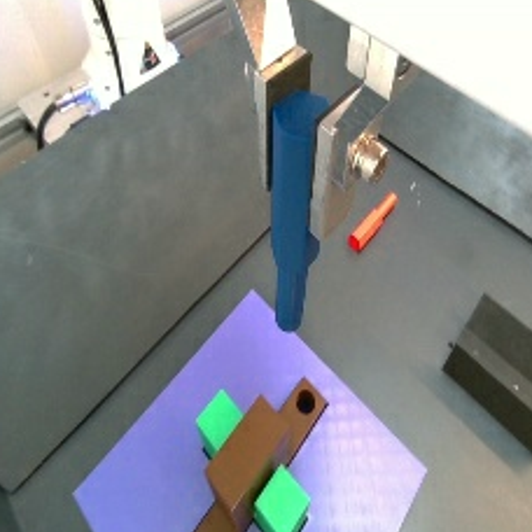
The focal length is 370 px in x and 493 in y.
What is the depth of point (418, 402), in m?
0.424
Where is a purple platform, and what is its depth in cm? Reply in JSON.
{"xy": [145, 498], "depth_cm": 32.5}
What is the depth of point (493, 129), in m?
0.560
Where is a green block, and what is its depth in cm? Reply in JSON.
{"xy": [281, 509], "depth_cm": 27.2}
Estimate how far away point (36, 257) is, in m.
0.380
